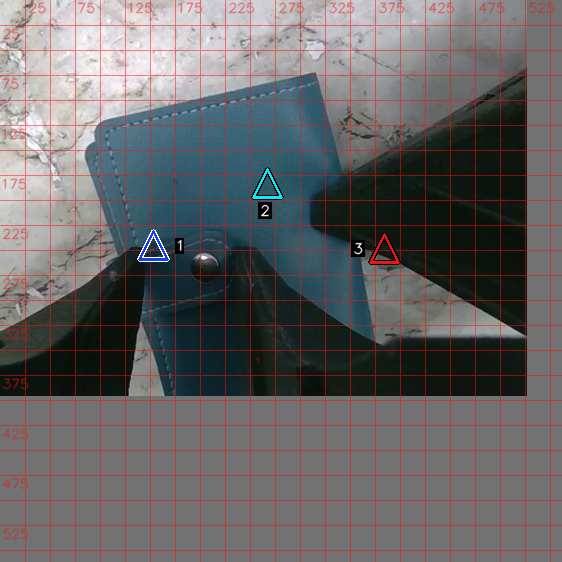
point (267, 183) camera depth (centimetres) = 14.9
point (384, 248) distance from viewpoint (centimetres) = 14.0
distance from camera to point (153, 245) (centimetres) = 14.9
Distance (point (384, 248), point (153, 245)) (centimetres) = 7.0
